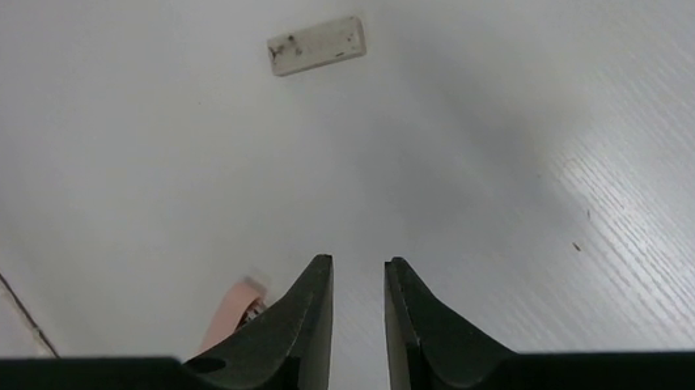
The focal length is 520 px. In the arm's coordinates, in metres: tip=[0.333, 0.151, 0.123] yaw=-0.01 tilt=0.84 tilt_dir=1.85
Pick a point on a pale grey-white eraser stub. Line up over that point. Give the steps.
Pale grey-white eraser stub: pixel (335, 41)
Spot straight below the gripper: (437, 218)
Offset right in the picture ≈ -0.053 m
Offset up in the picture ≈ 0.096 m
Picture right, in the arm's axes = (cos(yaw), sin(yaw)) = (cos(-0.01), sin(-0.01)) = (1.000, -0.010)
Picture up, in the arm's axes = (-sin(yaw), cos(yaw)) = (0.010, 1.000)
Move = offset right * picture right + offset up * picture up = -0.053 * (1.000, -0.010) + 0.096 * (0.010, 1.000) = (-0.052, 0.097) m
Target = tip + move = (0.333, 0.151) + (-0.052, 0.097) = (0.281, 0.248) m
Length of the move = sqrt((-0.052)^2 + 0.097^2) = 0.110 m
Already lined up (within 0.02 m)? 0.110 >= 0.02, so no
